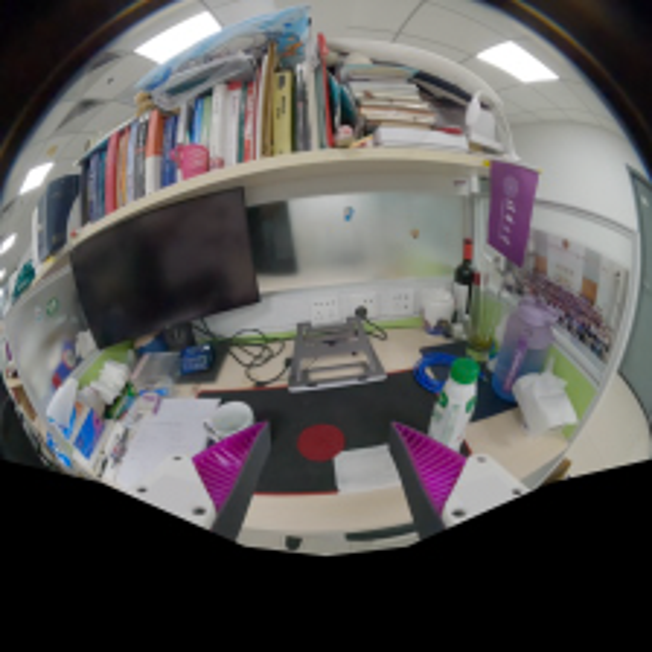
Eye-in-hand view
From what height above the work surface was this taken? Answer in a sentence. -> The camera is at 40.1 cm.
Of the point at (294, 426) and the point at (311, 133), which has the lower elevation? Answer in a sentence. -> It's the point at (294, 426).
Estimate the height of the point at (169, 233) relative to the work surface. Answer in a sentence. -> Its height is 39.1 cm.
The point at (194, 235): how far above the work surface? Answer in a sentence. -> Its height is 36.5 cm.
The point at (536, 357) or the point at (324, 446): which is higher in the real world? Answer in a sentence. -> It's the point at (536, 357).
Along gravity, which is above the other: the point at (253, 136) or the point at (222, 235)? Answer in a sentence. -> The point at (253, 136) is higher.
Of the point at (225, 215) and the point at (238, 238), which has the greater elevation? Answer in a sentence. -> The point at (225, 215) is higher.
